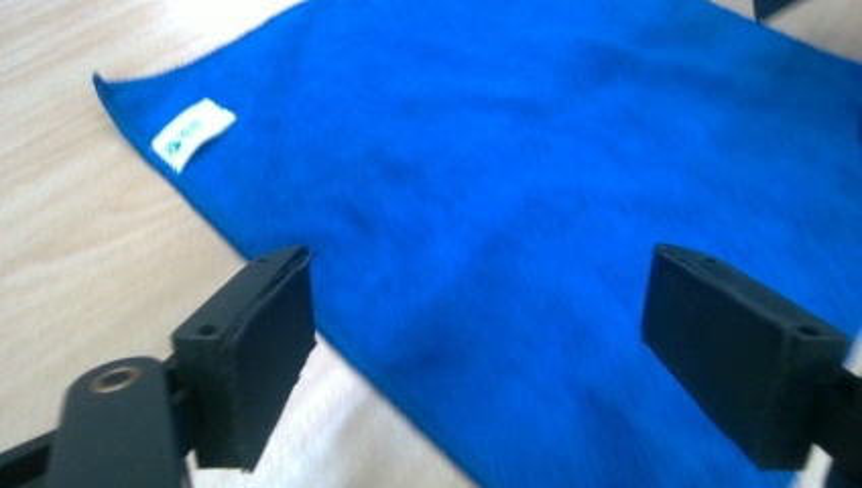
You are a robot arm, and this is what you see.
Was the camera aimed too far right to have the white tag at (204, 118) centred? Return JSON.
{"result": "yes"}
To put the white tag at (204, 118) dead centre, is aiming the camera a bit more to the left the correct fix? Return JSON.
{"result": "yes"}
